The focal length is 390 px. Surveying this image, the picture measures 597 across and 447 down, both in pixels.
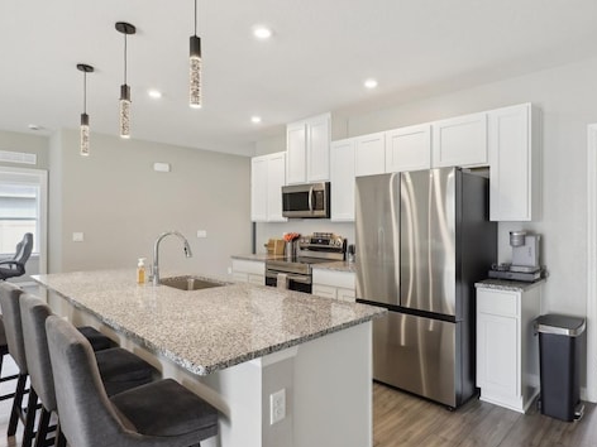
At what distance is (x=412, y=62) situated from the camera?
2962mm

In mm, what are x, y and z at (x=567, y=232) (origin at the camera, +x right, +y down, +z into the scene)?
(2148, 74, 2975)

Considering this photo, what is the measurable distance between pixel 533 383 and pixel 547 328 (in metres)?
0.56

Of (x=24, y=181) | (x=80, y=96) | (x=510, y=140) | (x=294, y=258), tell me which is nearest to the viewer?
(x=510, y=140)

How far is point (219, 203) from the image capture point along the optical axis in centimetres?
682

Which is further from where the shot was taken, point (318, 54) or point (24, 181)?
point (24, 181)

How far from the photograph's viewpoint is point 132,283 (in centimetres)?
296

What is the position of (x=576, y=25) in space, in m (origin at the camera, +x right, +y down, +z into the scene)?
(1.77, -1.26, 2.35)

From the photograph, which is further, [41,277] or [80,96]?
[80,96]

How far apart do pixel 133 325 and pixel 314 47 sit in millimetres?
2154

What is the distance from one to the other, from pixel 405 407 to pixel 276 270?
2067mm

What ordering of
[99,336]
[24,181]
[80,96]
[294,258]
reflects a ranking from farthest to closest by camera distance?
[24,181] → [294,258] → [80,96] → [99,336]

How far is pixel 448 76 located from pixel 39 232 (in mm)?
5909

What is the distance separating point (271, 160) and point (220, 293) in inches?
120

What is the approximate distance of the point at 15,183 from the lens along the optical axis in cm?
573

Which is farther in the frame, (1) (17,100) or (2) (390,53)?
(1) (17,100)

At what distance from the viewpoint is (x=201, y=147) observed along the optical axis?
650 centimetres

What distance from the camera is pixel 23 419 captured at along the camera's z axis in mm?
2452

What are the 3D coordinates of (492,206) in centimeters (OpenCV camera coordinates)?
(160, -14, 310)

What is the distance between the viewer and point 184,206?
641 centimetres

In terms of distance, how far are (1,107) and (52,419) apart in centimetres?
345

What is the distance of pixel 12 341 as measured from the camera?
234cm

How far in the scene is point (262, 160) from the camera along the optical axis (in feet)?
17.6
